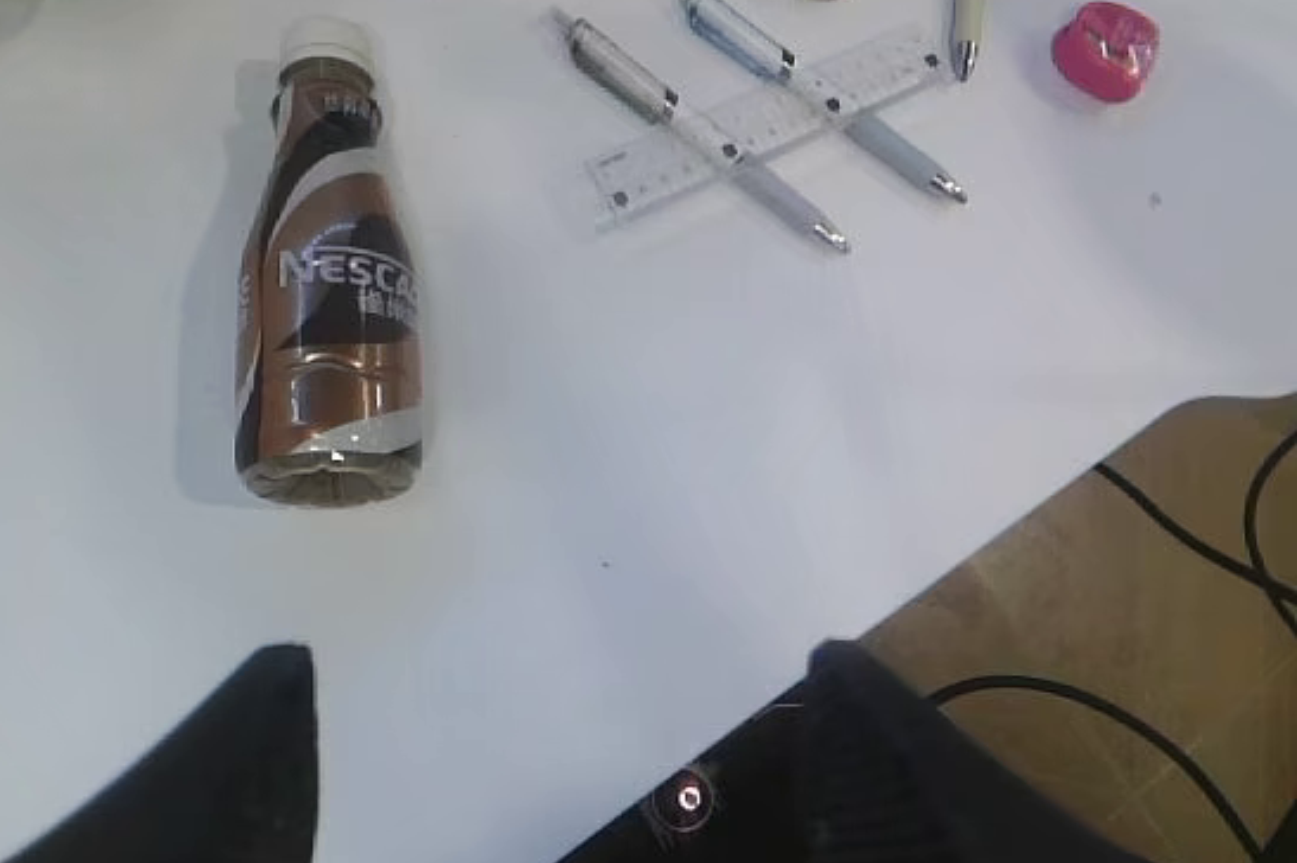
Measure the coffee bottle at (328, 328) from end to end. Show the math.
Real span ≈ 16.7 cm
Edge pixels: (328, 20), (328, 506)
Span in pixels = 506 - 20 = 486 px
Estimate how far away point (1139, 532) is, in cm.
116.5
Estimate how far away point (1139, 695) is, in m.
1.145
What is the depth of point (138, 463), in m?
0.387
